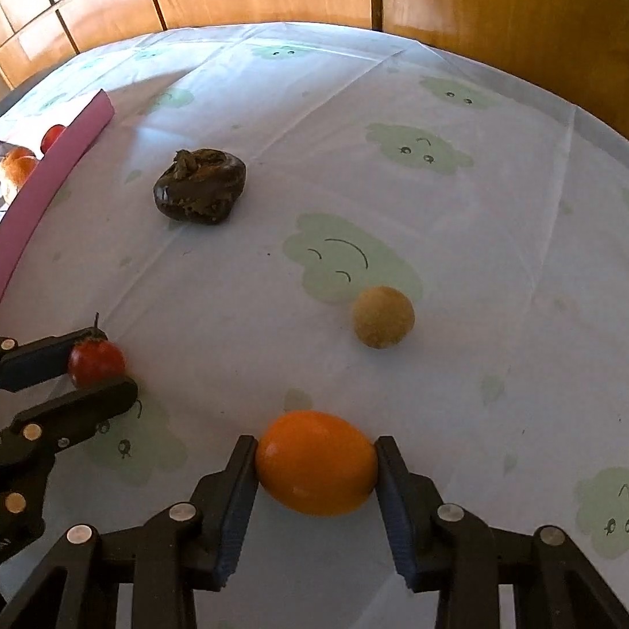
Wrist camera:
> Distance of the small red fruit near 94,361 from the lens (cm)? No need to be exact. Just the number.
12
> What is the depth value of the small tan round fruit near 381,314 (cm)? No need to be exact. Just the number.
13
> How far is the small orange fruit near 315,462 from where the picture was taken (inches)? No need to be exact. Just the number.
4
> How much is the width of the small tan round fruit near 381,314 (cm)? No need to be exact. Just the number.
2
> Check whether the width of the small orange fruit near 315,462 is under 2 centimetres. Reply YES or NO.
NO
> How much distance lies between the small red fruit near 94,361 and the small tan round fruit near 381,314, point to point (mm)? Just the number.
113
